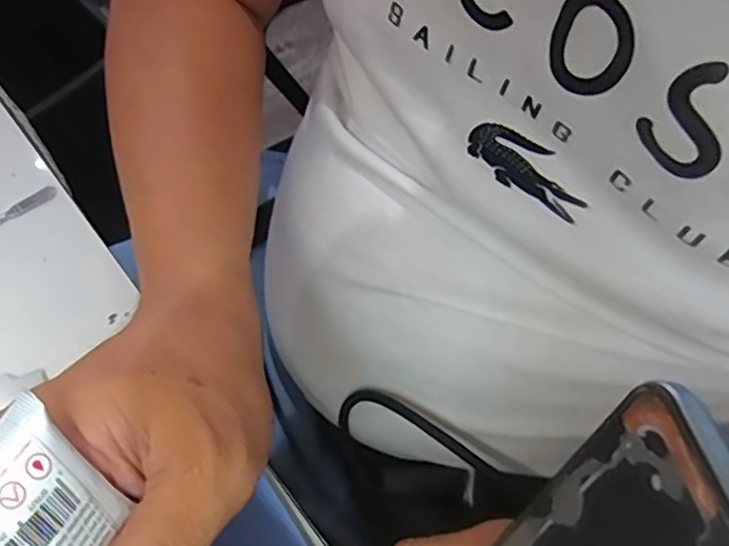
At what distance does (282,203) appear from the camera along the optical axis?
0.39m

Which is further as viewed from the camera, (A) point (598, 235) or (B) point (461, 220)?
(B) point (461, 220)

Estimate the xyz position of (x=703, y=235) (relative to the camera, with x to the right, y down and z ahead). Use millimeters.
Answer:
(112, -13, 237)

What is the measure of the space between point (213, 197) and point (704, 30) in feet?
0.59

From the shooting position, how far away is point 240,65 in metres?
0.34

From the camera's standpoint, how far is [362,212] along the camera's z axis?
33.5 centimetres

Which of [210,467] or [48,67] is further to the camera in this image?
[48,67]

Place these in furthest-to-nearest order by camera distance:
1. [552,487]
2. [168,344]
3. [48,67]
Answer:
[48,67] > [168,344] > [552,487]

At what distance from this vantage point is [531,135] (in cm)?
26.4

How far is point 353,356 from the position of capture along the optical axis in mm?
352

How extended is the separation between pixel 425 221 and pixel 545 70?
0.10 m

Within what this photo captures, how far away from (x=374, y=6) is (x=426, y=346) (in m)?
0.16

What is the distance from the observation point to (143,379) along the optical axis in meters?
0.19

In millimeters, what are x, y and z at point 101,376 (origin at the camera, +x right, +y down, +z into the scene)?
(-80, 32, 191)

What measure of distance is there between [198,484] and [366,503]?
228mm

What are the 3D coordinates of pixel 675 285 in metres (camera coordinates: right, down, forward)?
(0.112, 0.004, 0.258)

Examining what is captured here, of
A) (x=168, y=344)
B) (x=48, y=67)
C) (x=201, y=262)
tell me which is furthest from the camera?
(x=48, y=67)

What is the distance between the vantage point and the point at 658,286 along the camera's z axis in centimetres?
26.3

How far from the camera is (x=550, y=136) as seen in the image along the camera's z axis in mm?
259

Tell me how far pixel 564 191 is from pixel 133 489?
0.19 m

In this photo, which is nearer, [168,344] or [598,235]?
[168,344]

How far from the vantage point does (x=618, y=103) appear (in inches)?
8.80
